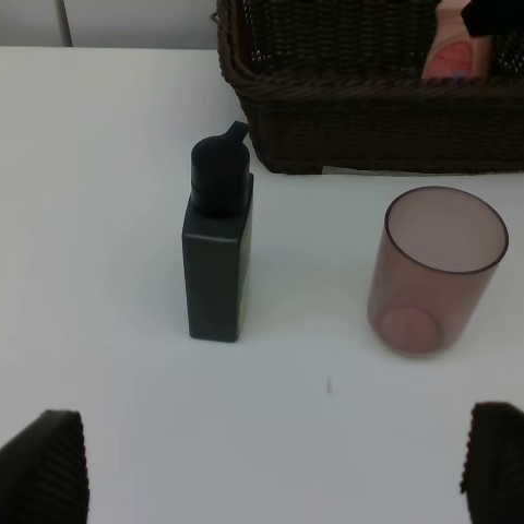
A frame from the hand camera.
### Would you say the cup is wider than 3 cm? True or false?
true

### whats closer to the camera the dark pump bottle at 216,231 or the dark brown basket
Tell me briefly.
The dark pump bottle is in front.

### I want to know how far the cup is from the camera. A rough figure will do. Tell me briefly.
41 cm or so.

